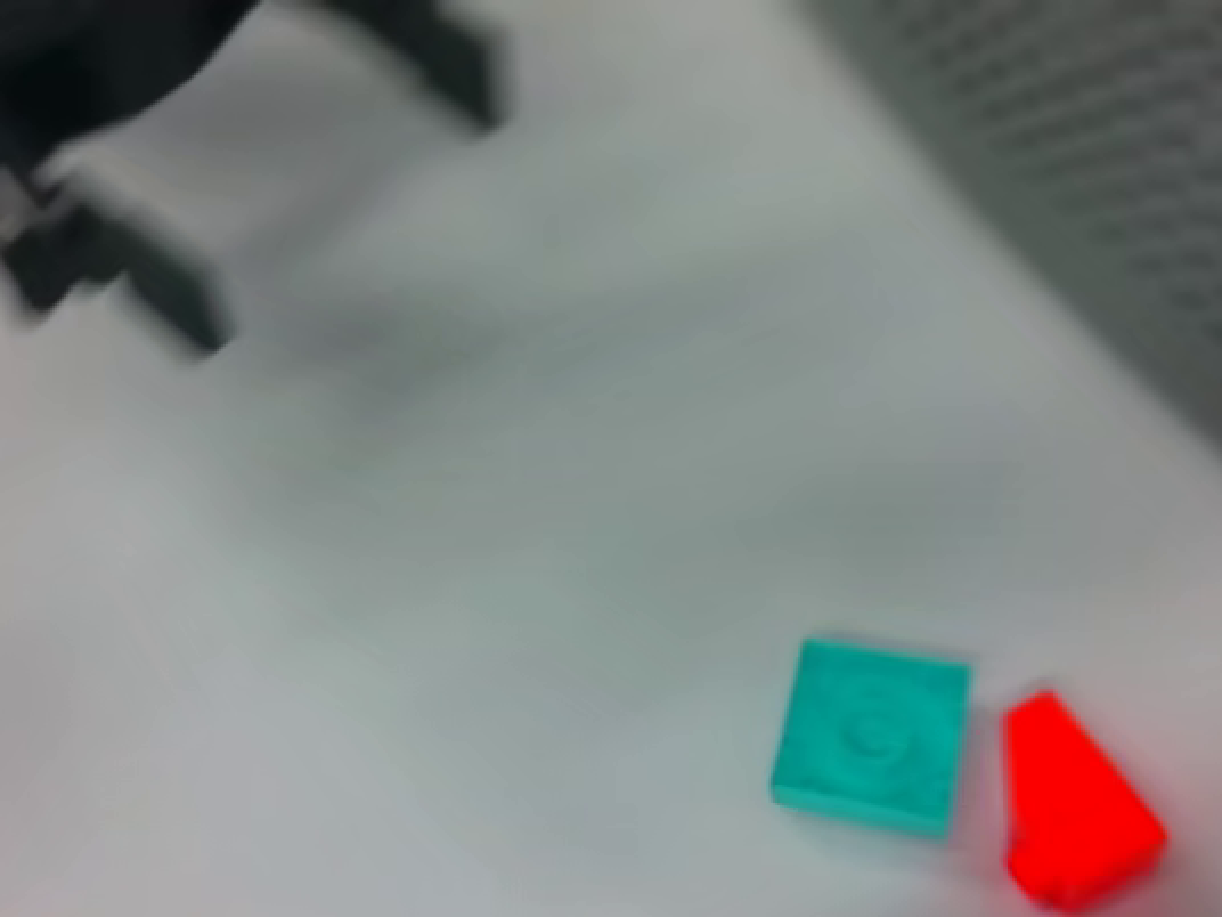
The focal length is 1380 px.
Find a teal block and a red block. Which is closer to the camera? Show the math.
Teal block: pixel (874, 735), depth ≈ 26.1 cm
Red block: pixel (1086, 838), depth ≈ 23.7 cm
Compare the depths: 23.7 < 26.1
Answer: red block
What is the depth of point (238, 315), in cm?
35.9
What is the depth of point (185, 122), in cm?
40.5
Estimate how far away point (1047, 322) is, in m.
0.31
